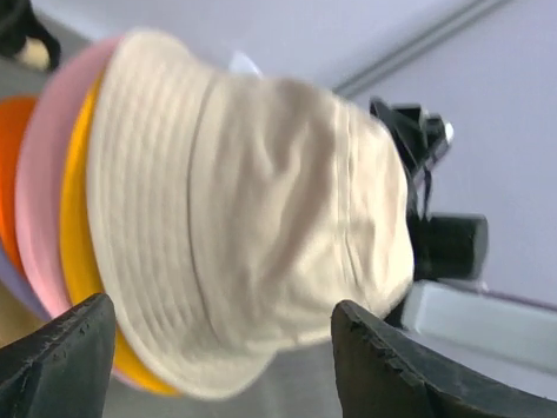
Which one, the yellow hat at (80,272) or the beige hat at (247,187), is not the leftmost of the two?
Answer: the beige hat
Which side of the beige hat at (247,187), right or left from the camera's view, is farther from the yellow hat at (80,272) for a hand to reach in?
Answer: right
